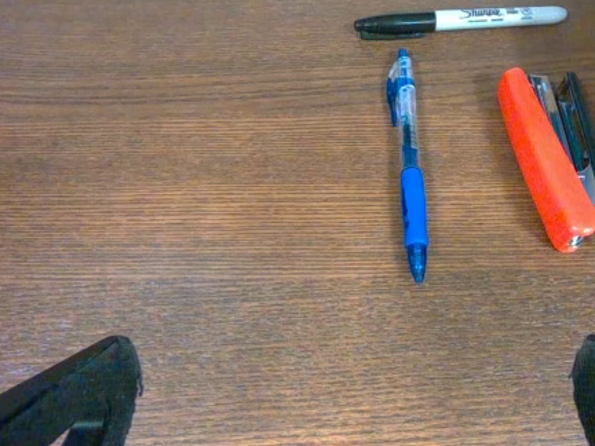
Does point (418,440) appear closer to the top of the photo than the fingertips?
No
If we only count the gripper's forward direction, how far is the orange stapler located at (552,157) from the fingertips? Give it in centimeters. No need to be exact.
13
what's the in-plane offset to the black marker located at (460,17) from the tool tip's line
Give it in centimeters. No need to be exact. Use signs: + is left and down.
(-6, -5)
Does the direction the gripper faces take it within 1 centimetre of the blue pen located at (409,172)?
No
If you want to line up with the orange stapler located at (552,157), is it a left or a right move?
right
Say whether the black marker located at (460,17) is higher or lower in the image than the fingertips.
Higher
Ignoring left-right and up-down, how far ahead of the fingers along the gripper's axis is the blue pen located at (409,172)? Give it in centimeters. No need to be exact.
13
